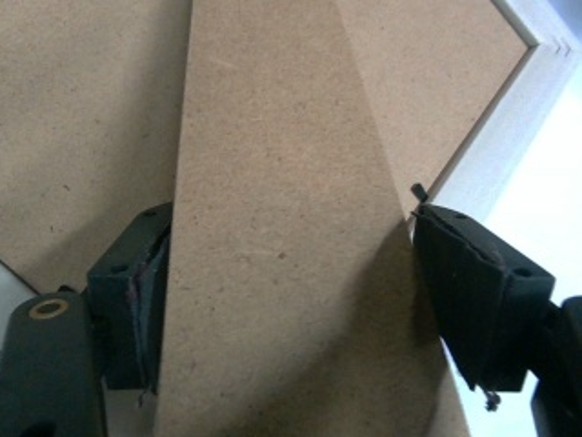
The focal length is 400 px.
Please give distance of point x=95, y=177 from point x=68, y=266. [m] Best guess: 0.023 meters.
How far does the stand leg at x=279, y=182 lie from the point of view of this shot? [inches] Approximately 3.4 inches.
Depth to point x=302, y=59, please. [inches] Its depth is about 4.2 inches.
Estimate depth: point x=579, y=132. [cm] 21.3 centimeters from the camera.
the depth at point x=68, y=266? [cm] Estimated at 8.9 centimeters.
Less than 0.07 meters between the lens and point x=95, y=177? no
